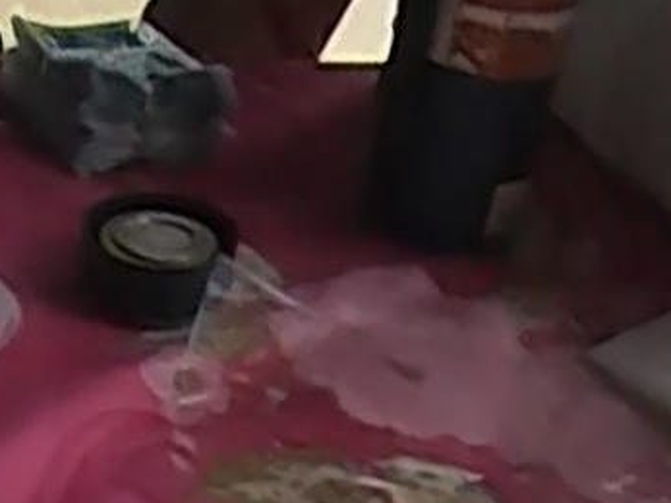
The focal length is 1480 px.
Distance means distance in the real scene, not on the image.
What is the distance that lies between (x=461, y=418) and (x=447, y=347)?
0.161ft

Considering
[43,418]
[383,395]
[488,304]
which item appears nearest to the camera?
[43,418]

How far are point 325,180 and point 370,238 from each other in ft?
0.160

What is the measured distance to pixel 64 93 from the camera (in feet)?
2.271

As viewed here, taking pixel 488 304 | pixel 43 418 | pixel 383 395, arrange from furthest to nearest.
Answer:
1. pixel 488 304
2. pixel 383 395
3. pixel 43 418

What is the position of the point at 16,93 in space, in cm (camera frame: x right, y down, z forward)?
(-15.6, -7.7, 71.5)

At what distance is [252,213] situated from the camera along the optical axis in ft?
2.269

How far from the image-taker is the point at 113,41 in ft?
2.337

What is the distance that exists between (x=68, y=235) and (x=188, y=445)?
0.131 metres

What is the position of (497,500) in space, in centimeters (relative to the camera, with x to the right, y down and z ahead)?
(6.0, 9.3, 56.4)

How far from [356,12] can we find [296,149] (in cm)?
49.8

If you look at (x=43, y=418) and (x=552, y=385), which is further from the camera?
(x=552, y=385)

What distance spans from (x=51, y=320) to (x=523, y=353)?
0.657ft

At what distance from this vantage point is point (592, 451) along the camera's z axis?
1.953 feet

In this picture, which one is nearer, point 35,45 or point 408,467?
point 408,467

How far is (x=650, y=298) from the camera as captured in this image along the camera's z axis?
674 mm

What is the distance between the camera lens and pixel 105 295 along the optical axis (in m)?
0.615

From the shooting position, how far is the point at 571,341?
2.136 feet

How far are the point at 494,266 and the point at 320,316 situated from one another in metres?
0.098

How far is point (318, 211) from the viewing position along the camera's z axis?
2.345 ft

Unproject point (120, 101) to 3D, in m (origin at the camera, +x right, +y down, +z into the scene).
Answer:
(-0.101, -0.071, 0.695)

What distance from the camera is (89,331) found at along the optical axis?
1.976 feet

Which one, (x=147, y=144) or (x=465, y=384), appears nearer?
(x=465, y=384)
